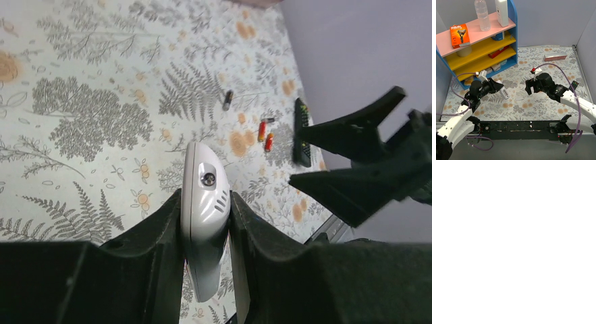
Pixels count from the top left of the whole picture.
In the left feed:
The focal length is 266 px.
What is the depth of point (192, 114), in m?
0.394
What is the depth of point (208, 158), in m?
0.112
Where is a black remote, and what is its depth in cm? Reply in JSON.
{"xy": [302, 151], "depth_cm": 59.1}
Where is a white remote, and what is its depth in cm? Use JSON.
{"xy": [203, 230], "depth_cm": 10.3}
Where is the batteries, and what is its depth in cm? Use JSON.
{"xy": [261, 130], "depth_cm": 51.8}
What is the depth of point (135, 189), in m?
0.301
